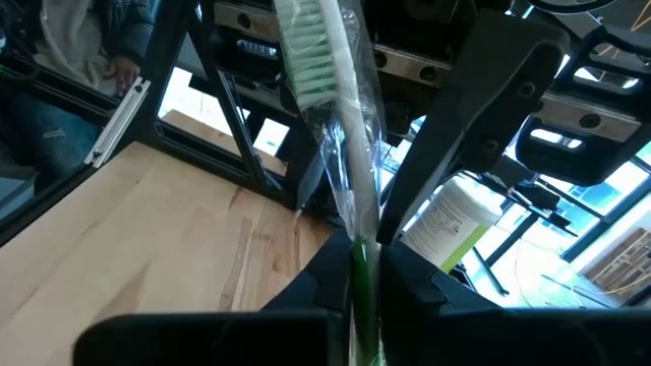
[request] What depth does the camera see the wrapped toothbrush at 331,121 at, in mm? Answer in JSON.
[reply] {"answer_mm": 95}
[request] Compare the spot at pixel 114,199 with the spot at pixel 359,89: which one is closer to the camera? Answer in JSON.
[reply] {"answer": "spot at pixel 359,89"}
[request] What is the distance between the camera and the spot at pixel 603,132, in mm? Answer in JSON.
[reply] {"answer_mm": 126}
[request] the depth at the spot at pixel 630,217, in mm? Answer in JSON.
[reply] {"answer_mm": 3852}
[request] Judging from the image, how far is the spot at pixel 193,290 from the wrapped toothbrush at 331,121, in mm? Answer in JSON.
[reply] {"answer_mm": 355}
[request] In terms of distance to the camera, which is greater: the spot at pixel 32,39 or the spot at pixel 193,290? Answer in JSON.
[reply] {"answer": "spot at pixel 32,39"}
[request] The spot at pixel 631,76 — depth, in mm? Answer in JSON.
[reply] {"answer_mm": 119}
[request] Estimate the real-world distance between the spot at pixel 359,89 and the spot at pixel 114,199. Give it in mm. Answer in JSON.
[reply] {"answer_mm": 443}
